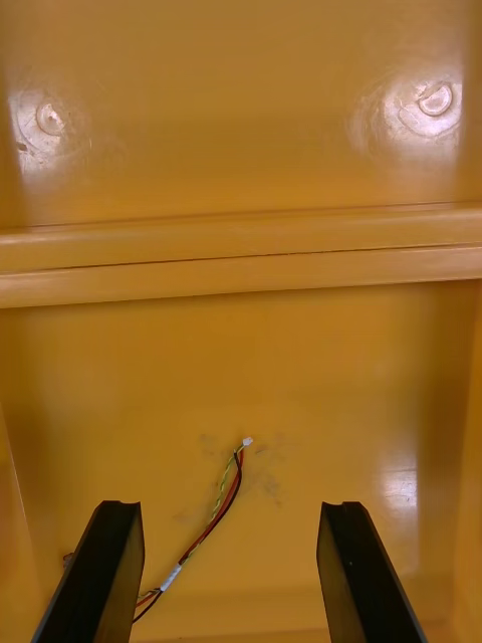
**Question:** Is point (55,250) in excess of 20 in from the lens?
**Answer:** No

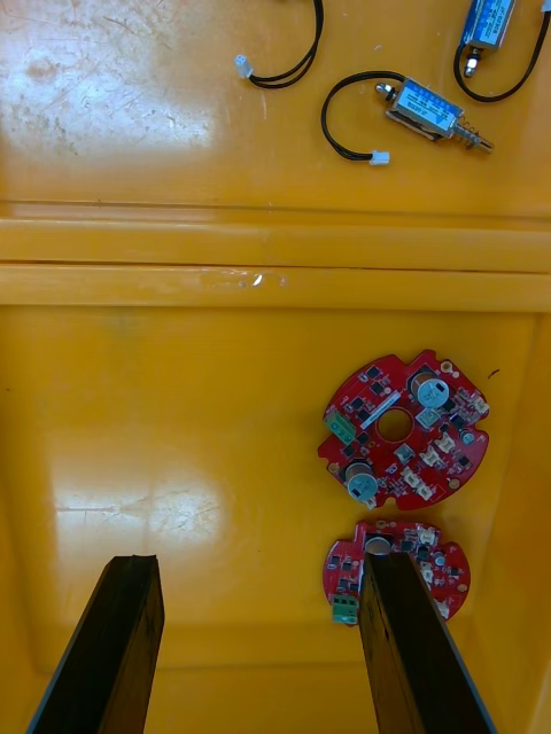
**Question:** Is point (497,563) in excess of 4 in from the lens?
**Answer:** Yes

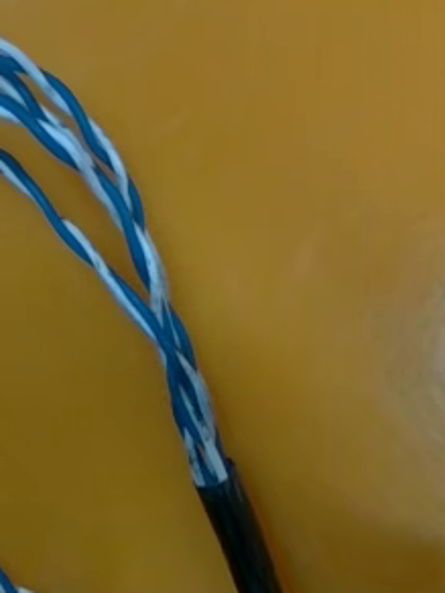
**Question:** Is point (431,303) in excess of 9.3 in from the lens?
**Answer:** No

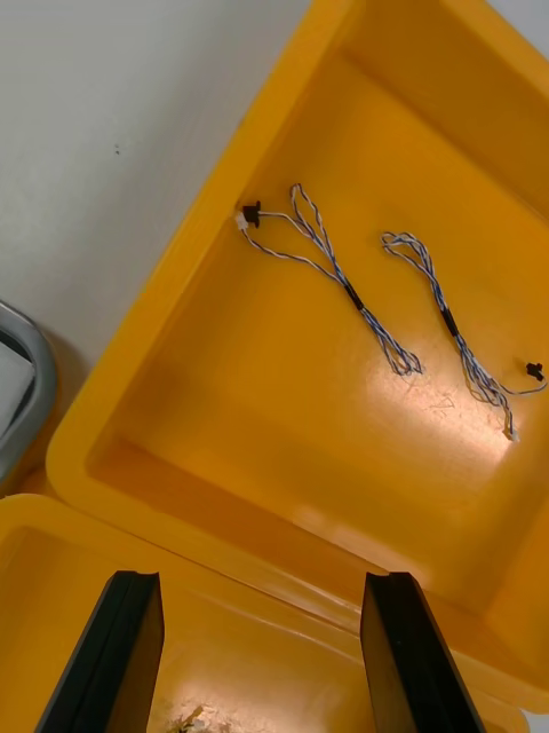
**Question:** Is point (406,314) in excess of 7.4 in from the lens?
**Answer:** Yes

